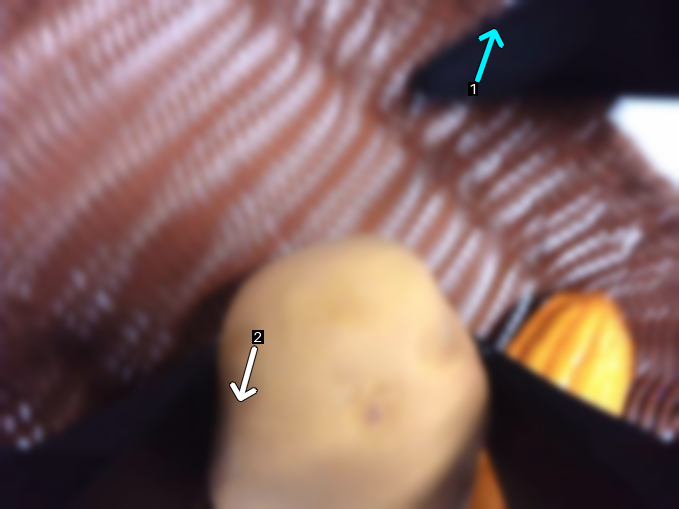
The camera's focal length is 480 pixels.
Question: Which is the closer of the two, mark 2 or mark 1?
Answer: mark 2

